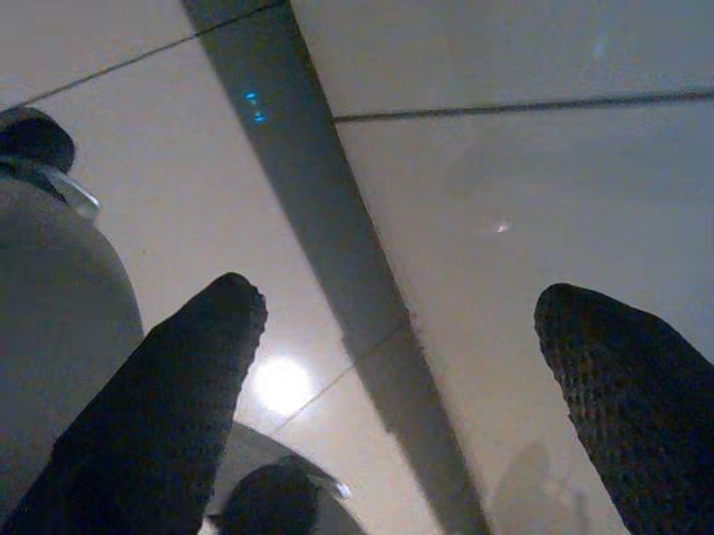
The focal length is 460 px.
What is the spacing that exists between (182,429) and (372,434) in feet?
2.810

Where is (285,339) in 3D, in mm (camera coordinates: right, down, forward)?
(-113, 103, 723)

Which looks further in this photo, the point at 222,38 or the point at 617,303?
the point at 222,38

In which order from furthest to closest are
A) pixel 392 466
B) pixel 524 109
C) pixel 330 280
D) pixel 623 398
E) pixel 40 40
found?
pixel 392 466 > pixel 330 280 > pixel 40 40 > pixel 524 109 > pixel 623 398

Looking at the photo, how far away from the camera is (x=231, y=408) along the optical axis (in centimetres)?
8.6

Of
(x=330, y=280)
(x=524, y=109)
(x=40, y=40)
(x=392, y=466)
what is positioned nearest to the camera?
(x=524, y=109)

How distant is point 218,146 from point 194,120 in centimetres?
4.1

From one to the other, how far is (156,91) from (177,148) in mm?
68

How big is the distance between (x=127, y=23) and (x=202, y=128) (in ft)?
0.436

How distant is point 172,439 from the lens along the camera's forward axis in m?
0.065

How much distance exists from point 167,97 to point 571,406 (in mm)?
579

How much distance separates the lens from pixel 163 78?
533 mm

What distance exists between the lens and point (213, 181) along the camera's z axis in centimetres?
59.7

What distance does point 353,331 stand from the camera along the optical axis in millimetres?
786

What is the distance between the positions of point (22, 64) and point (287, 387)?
0.545m

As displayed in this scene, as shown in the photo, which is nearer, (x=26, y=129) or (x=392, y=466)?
(x=26, y=129)

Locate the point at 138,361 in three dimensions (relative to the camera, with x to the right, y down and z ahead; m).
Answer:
(-0.034, 0.013, 0.070)

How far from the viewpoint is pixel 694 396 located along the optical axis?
0.210 feet

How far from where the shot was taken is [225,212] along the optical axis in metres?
0.616

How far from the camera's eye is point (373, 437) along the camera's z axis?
34.46 inches

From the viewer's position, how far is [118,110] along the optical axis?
1.698 feet

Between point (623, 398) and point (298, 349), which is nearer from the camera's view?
point (623, 398)

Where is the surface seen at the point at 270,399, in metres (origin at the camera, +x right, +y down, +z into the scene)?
(-0.140, 0.204, 0.743)
